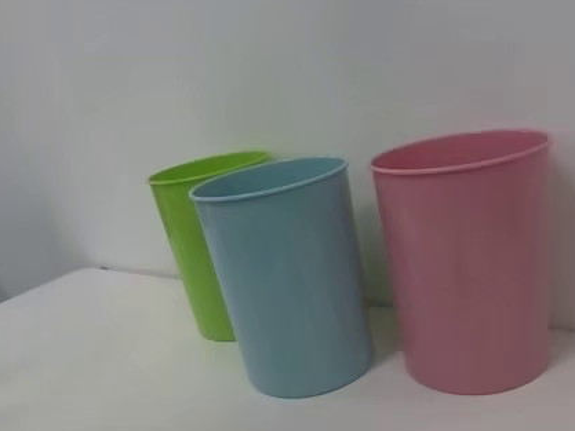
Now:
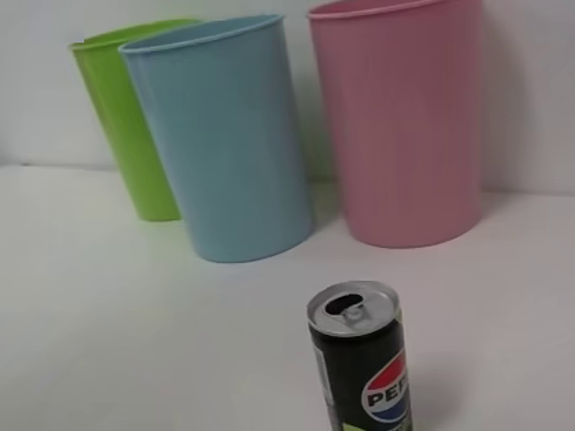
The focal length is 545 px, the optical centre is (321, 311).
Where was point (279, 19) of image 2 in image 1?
[343, 168]
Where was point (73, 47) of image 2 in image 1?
[151, 181]
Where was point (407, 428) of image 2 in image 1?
out of view
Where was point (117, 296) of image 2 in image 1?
[170, 427]
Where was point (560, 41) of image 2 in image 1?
out of view
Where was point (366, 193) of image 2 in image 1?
[426, 338]
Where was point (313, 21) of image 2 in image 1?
[376, 174]
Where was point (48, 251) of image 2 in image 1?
[111, 367]
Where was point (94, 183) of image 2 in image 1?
[162, 293]
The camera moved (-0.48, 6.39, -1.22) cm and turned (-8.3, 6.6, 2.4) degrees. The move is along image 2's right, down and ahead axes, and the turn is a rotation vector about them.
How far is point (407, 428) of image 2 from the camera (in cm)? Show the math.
Match in image 1: out of view, so can't triangulate
Depth by eye ≈ 33.5 cm
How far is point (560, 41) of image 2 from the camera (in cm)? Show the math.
Match in image 1: out of view, so can't triangulate
Depth by eye ≈ 50.8 cm
